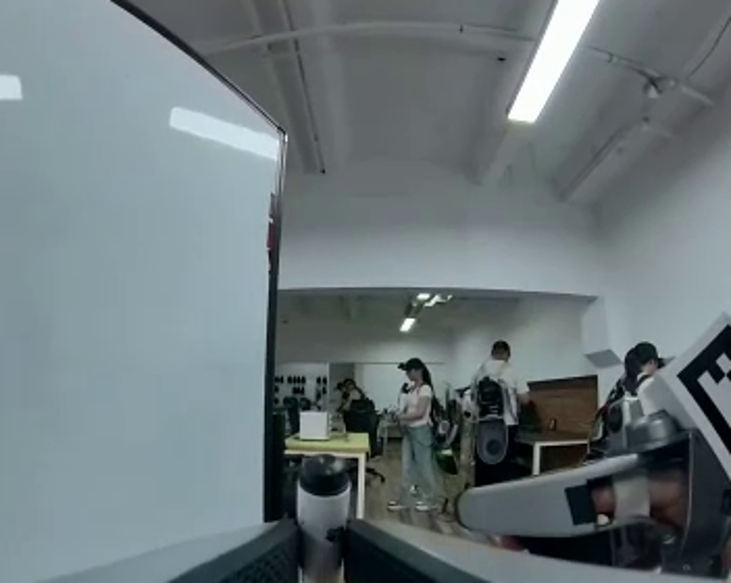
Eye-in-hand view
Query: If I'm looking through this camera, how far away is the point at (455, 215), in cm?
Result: 306.2 cm, roughly.
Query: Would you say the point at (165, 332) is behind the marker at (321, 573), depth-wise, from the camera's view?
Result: Yep.
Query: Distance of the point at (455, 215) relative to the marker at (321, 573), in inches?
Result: About 126.5 in apart.
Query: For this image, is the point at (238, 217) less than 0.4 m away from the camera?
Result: Nope.
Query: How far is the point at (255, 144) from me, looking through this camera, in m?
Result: It's roughly 0.552 m from the lens.
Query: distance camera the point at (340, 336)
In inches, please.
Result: Approximately 174.6 in.
